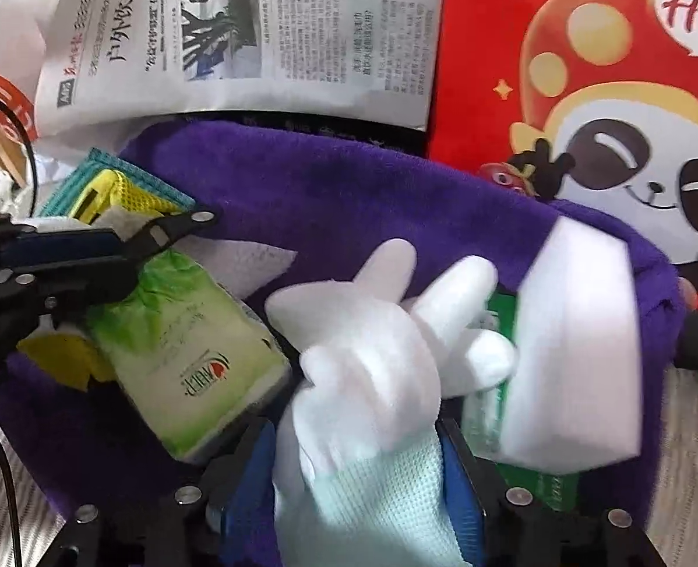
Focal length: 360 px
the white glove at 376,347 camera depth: 4 inches
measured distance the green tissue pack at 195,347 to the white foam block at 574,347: 5 inches
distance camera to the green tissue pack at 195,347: 4 inches
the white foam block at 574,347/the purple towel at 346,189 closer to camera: the white foam block
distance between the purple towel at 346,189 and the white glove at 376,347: 4 inches
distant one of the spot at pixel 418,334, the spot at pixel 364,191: the spot at pixel 364,191
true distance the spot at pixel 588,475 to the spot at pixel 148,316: 7 inches
